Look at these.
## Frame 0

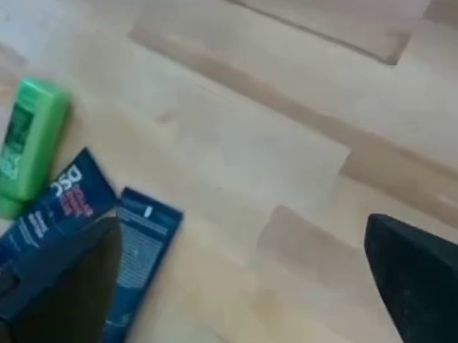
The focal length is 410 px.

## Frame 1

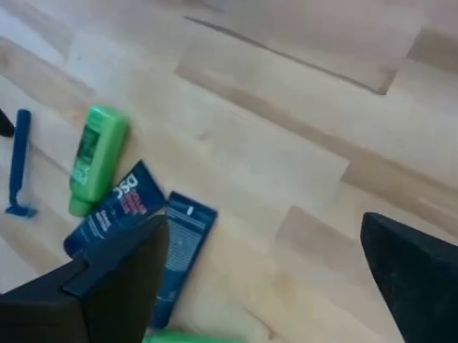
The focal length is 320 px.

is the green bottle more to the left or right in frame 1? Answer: Left
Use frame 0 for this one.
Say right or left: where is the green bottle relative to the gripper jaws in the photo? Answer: Left
